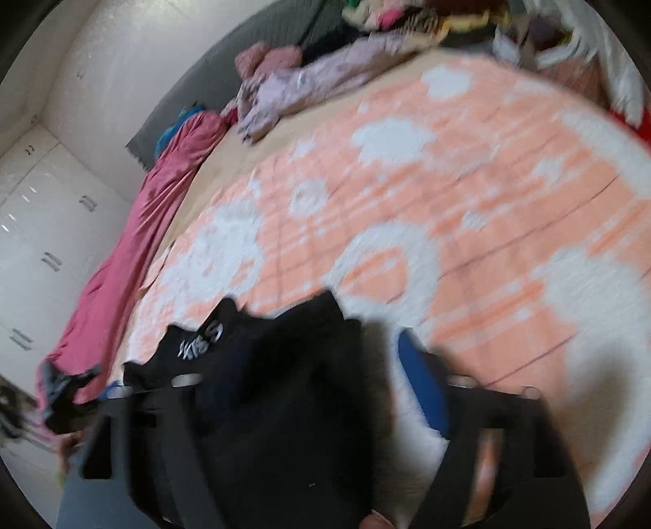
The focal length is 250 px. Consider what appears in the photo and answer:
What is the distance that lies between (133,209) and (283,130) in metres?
0.722

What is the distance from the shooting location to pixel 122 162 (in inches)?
70.01

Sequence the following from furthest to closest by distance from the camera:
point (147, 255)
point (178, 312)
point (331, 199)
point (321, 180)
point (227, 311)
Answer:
point (147, 255) → point (178, 312) → point (321, 180) → point (331, 199) → point (227, 311)

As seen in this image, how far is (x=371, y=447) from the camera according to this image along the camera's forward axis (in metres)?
0.113

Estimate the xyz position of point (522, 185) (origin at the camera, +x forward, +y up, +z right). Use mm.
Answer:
(144, 65, 159)

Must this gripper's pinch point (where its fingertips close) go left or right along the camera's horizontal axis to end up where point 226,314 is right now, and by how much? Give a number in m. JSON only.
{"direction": "left", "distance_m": 0.101}

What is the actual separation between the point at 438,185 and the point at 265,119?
2.138 ft

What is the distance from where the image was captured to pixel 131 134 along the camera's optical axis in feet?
5.205

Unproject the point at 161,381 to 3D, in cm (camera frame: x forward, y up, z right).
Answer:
(26.0, -15.6, -22.0)

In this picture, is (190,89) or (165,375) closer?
(165,375)

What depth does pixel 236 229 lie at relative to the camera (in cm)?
37.2

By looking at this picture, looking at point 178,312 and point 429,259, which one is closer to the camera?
point 429,259

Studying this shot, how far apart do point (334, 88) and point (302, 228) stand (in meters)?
0.451

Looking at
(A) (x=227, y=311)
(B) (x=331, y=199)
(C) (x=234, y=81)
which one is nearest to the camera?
(A) (x=227, y=311)

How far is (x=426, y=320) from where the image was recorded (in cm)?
14.4

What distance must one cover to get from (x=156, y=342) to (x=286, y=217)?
1.063ft

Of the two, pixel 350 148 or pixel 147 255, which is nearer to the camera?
pixel 350 148

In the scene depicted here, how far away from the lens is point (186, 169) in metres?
1.015

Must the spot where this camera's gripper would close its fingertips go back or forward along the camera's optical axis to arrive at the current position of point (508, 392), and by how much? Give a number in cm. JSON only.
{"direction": "back", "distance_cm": 3.8}

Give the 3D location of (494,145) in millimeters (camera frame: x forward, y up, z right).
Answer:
(177, 117, 165)

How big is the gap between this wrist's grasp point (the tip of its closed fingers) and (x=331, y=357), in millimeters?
23

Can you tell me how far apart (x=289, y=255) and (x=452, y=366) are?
0.625 feet

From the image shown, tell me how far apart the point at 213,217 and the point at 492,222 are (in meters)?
0.475

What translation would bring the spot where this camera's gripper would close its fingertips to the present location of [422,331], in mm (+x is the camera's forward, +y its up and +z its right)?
(13, -3, 60)

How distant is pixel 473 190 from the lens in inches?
6.70

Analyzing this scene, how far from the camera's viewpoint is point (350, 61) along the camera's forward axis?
1.512 ft

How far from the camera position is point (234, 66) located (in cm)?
125.0
